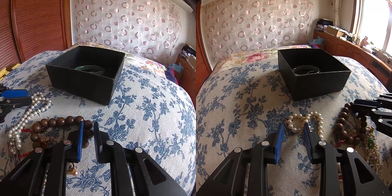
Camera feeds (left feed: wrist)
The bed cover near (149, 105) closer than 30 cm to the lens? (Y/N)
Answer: Y.
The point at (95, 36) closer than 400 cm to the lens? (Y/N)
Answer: Y.
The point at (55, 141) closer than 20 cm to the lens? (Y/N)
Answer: Y.
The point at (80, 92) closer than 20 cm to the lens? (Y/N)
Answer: Y.
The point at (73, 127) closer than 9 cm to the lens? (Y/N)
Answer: N.
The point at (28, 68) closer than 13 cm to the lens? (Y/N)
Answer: N.
